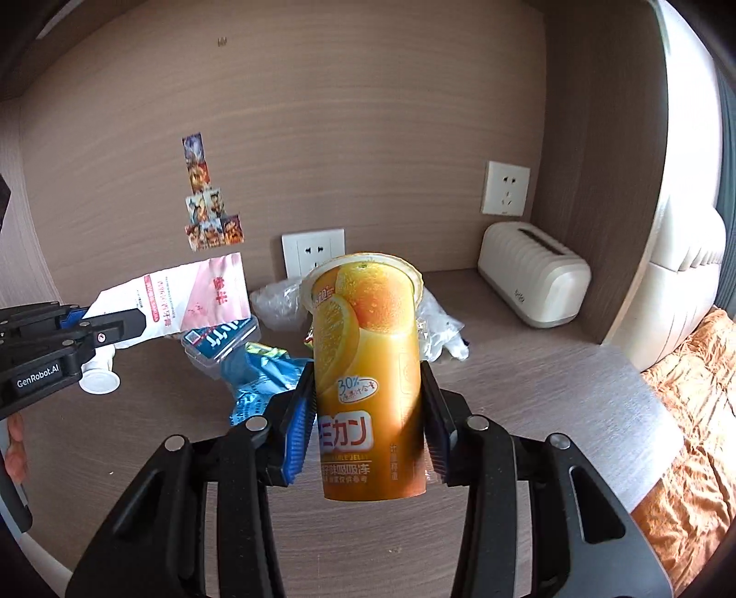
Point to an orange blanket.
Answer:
(690,414)

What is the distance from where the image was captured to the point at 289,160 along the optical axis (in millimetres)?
310

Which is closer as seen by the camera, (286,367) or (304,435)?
(304,435)

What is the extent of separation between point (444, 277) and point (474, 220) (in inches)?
4.07

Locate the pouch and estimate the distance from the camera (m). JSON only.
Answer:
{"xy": [192, 294], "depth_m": 0.178}

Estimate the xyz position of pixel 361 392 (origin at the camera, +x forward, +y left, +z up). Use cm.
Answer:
(8.7, 0.2, -2.9)

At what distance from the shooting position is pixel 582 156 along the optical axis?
27.4 centimetres

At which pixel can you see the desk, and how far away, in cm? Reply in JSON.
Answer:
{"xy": [528, 390], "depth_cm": 25.3}

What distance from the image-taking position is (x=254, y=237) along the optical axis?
35.9cm

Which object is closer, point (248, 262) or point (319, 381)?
point (319, 381)

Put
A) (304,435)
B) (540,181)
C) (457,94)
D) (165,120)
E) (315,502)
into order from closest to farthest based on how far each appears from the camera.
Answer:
(304,435)
(315,502)
(165,120)
(457,94)
(540,181)

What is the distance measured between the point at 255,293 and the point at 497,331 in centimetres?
30.9

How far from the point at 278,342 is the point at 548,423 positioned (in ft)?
1.01

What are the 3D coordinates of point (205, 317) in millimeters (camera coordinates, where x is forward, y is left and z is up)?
(182, 118, -11)

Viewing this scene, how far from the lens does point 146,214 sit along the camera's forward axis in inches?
11.65

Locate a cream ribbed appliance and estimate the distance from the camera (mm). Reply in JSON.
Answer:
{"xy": [533, 272], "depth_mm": 310}

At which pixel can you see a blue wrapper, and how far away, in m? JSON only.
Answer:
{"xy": [258, 382], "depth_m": 0.202}

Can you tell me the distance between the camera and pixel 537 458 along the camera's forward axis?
2.58 inches

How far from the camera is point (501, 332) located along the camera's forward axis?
329 millimetres

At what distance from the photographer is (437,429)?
80 mm

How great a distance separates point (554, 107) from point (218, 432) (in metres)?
0.61

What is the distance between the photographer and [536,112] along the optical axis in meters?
0.31

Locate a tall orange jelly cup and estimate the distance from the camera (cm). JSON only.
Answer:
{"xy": [368, 349], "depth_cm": 9.4}
